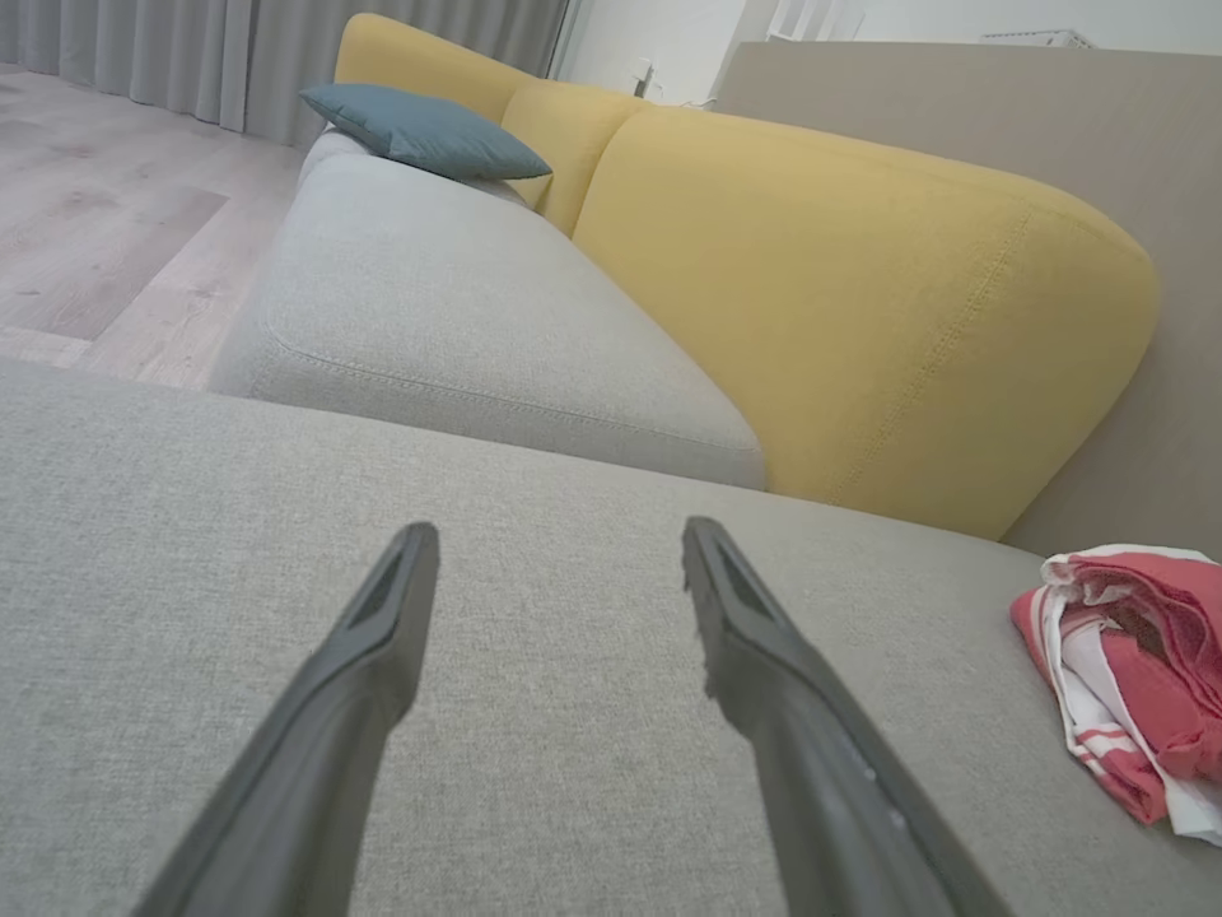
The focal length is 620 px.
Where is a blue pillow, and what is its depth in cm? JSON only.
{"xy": [423, 127], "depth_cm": 143.9}
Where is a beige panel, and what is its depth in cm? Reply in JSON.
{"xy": [1206, 153], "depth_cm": 64.7}
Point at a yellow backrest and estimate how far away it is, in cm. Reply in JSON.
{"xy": [862, 293], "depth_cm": 66.6}
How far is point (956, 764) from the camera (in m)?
0.262
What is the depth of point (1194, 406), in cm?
63.0
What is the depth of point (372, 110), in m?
1.446
